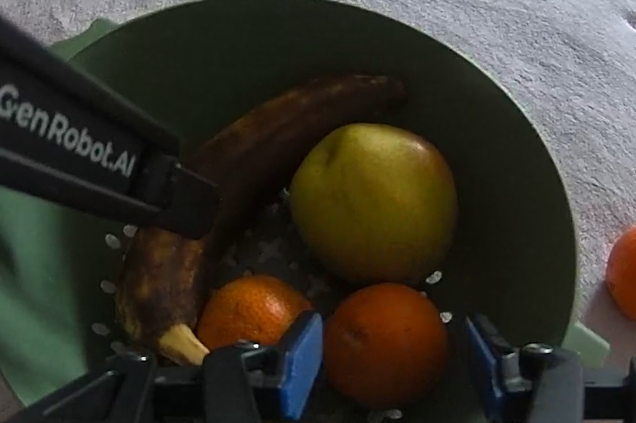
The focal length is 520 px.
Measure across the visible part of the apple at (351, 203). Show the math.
True span: about 6.4 cm
Endpoints: (290, 203), (456, 203)
Span in the image = 456 - 290 = 166 px
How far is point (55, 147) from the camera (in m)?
0.062
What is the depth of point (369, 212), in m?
0.181
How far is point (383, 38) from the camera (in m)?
0.213
